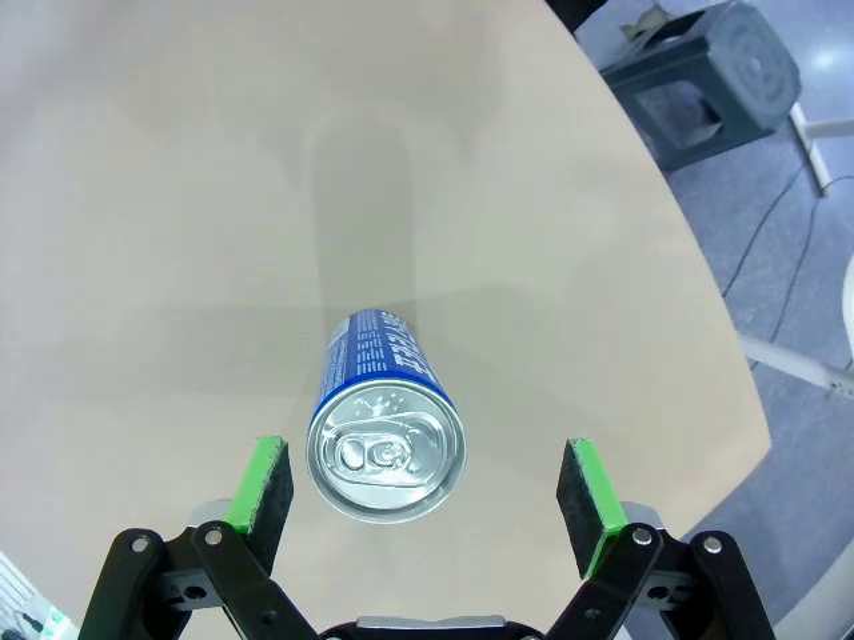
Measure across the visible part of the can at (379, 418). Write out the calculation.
Real size: about 5.1 cm
Edge pixels: (307, 461), (440, 384)
Apparent size = sqrt((440 - 307)^2 + (461 - 384)^2) = 154 px
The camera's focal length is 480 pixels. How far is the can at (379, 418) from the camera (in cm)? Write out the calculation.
Distance = focal length * real size / apparent size = 480 * 5.1 / 154 = 15.9 cm
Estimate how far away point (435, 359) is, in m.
0.285
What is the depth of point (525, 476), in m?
0.310
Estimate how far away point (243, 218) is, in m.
0.251
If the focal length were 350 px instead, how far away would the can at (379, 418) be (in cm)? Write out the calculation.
Distance = focal length * real size / apparent size = 350 * 5.1 / 154 = 11.6 cm
